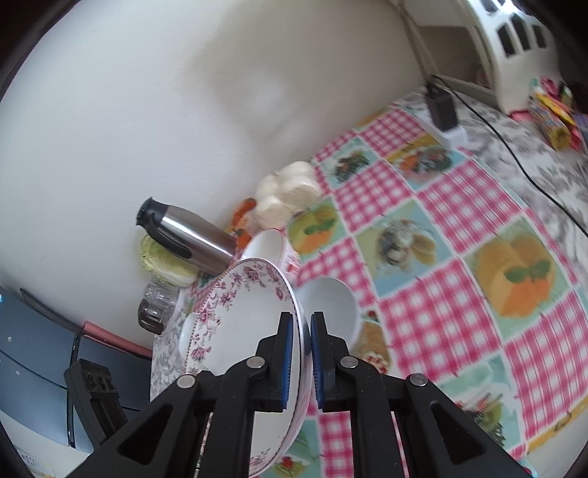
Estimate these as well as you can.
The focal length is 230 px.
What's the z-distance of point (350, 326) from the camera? About 24.7cm
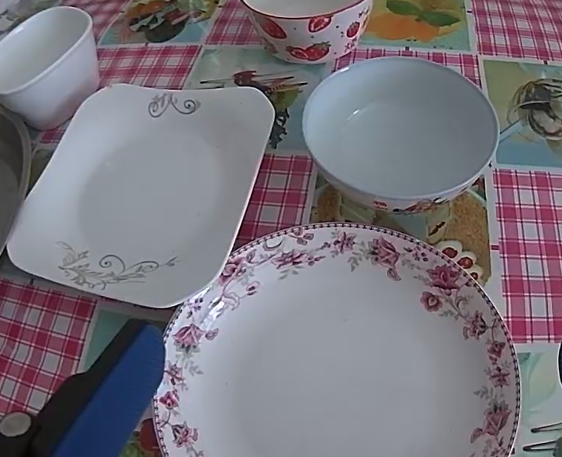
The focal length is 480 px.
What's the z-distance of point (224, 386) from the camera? About 24.7cm
